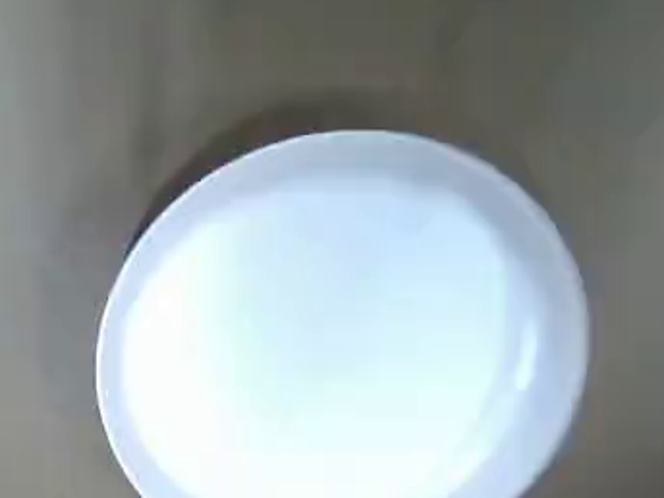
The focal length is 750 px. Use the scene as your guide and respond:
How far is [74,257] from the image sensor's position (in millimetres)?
278

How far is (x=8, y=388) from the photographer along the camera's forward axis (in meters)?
0.287

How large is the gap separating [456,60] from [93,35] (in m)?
0.127

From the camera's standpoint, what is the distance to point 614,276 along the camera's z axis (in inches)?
12.45

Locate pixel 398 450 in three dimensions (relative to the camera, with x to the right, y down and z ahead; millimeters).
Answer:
(28, 86, 318)

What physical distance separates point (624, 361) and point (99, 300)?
0.718 feet

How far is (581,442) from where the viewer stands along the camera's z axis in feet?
1.104

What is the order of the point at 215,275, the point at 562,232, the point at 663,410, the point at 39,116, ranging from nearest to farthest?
1. the point at 39,116
2. the point at 215,275
3. the point at 562,232
4. the point at 663,410

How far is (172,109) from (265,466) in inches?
5.92

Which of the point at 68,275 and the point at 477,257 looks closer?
the point at 68,275

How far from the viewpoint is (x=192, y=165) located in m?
0.277

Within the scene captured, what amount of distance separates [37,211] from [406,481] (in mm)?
189

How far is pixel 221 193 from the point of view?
0.889 ft

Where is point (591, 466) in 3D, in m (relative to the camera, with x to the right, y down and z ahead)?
(0.115, 0.098, 0.341)

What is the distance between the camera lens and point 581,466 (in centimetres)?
34.0

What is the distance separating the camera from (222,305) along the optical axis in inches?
11.36

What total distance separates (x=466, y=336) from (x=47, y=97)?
18.5 centimetres

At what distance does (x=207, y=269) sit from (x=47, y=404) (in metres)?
0.090

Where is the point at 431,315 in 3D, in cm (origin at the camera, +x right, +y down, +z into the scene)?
(3.9, 2.7, 30.5)

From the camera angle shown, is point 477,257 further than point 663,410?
No

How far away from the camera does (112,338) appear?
0.274 m

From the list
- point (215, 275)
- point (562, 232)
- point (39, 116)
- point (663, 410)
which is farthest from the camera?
point (663, 410)
